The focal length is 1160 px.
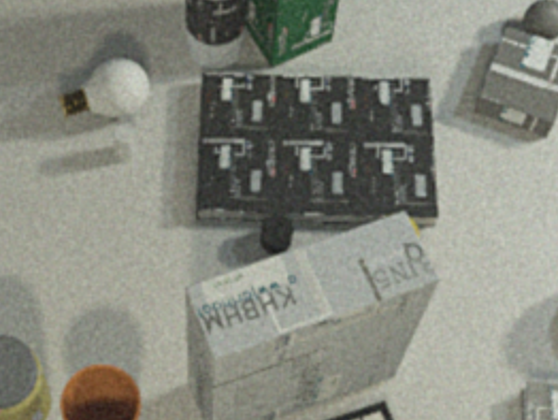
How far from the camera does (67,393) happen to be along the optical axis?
0.93 metres

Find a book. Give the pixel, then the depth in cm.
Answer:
[316, 148], 112.3 cm

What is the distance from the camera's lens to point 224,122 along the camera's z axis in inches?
44.49

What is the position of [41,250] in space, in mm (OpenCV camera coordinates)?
(-223, 38, 1078)

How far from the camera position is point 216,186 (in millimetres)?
1098

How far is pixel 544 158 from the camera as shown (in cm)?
115.4

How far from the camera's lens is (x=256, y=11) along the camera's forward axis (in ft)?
3.77

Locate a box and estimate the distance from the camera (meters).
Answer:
(305, 325), 0.827 meters

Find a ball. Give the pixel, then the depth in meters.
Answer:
(546, 20), 1.180 meters

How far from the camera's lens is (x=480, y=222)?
1119mm

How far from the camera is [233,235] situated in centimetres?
109.8

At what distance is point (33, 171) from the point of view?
1.11 m
